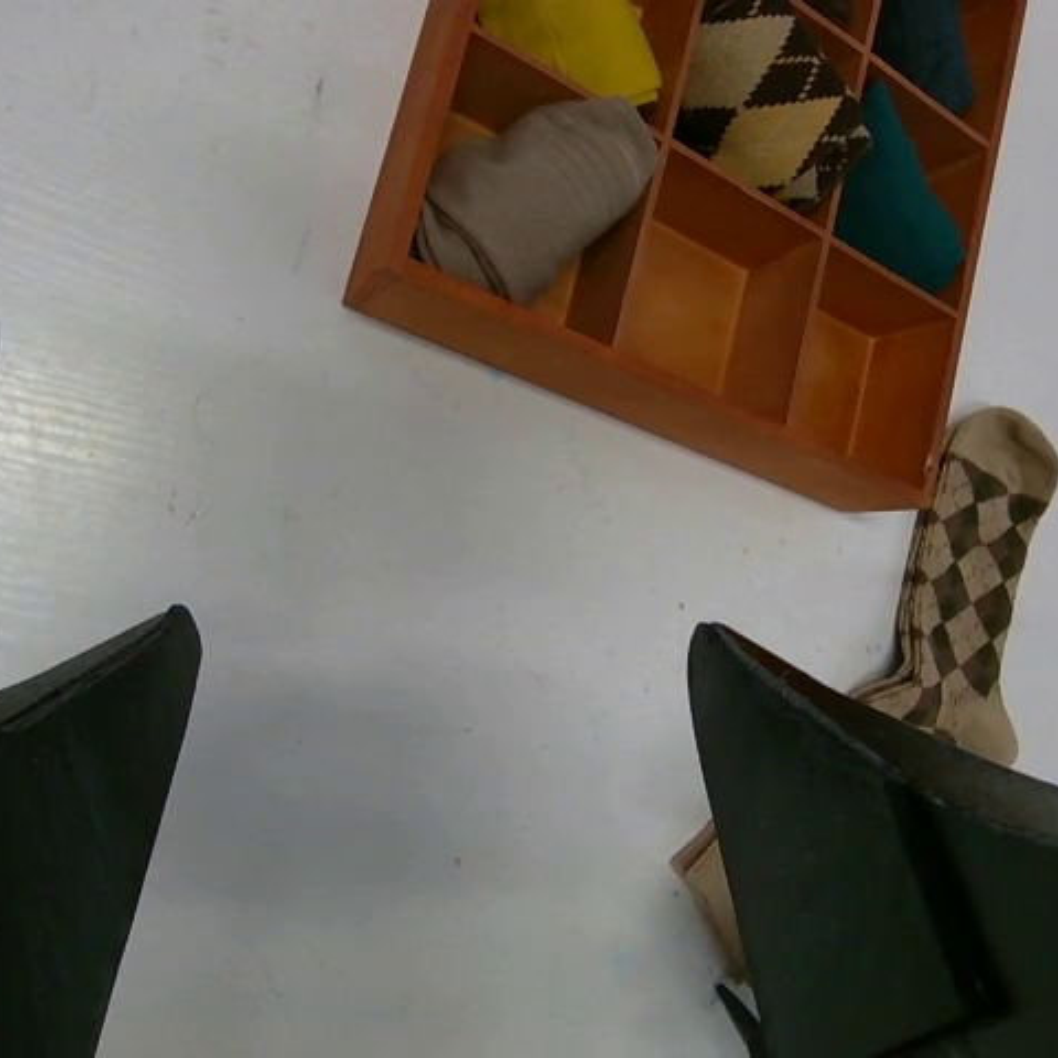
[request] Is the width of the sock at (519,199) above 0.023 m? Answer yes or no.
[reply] yes
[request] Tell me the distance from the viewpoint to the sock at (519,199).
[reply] 0.290 m
